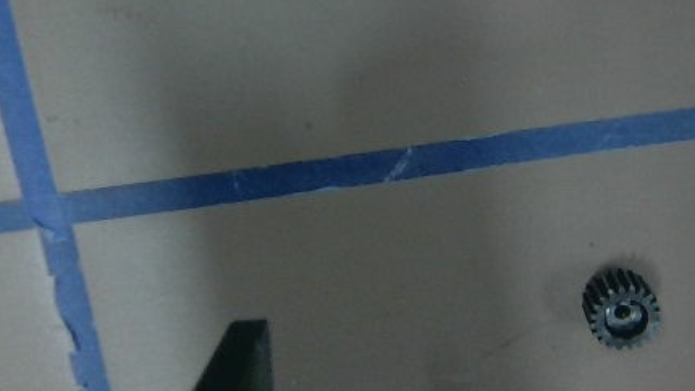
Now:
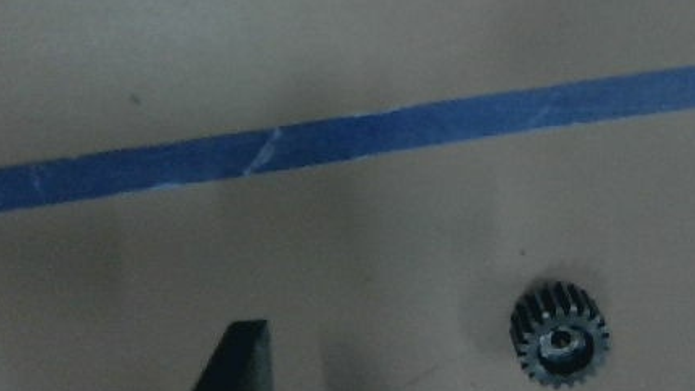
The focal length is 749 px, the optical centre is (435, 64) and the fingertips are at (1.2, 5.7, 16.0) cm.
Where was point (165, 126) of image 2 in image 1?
[329, 145]
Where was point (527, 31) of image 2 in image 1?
[594, 77]
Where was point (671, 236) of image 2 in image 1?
out of view
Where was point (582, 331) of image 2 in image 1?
[639, 306]
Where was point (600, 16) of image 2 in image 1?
[649, 67]
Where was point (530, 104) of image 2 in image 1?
[597, 131]
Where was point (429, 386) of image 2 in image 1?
[519, 347]
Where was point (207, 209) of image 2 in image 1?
[356, 206]
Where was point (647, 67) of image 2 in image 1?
[686, 104]
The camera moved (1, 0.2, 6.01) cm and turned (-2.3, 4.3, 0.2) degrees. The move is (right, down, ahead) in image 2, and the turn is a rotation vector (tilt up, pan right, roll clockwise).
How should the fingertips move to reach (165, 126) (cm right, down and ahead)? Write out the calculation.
Match in image 1: (329, 145)
Lens distortion: small
With the camera's turn undone = (329, 145) rotated by (2.3, -4.3, -0.2) degrees = (272, 116)
Shift in x = 272 - 165 = 107 px
Pixels from centre = 272 - 435 = -163 px
Depth = (focal length × move right - pixels from centre × move ahead) / shift = (749 × 1 - (-163) × 6.01) / 107 = (749 - (-979.63)) / 107 = 1728.63 / 107 = 16.2 cm
Right of the camera = (x - centre x) × depth / focal length = (165 - 435) × 16.2 / 749 = -5.8 cm
Down from the camera = (y - centre y) × depth / focal length = (126 - 64) × 16.2 / 749 = 1.3 cm
From the fingertips = (right, down, depth) - fingertips = (-5.8, 1.3, 16.2) - (1.2, 5.7, 16.0) = (-7.0, -4.4, 0.2) cm
Between the fingers? no
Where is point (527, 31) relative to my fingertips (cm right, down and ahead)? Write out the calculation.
Match in image 1: (594, 77)
Lens distortion: small
With the camera's turn undone = (594, 77) rotated by (2.3, -4.3, -0.2) degrees = (536, 46)
Shift in y = 46 - 31 = 15 px
Pixels from centre = 46 - 64 = -18 px
Depth = (focal length × move down - pixels from centre × move ahead) / shift = (749 × 0.2 - (-18) × 6.01) / 15 = (149.8 - (-108.18)) / 15 = 257.98 / 15 = 17.2 cm
Right of the camera = (x - centre x) × depth / focal length = (527 - 435) × 17.2 / 749 = 2.1 cm
Down from the camera = (y - centre y) × depth / focal length = (31 - 64) × 17.2 / 749 = -0.8 cm
From the fingertips = (right, down, depth) - fingertips = (2.1, -0.8, 17.2) - (1.2, 5.7, 16.0) = (0.9, -6.5, 1.2) cm
Between the fingers? no
